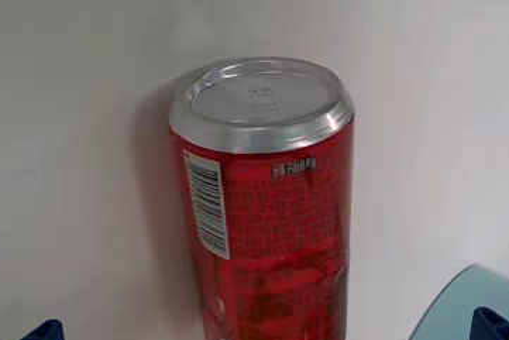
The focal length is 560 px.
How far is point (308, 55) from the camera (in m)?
0.202
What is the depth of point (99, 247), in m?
0.166
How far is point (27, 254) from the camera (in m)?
0.150
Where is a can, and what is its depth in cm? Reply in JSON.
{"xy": [264, 174], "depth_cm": 13.7}
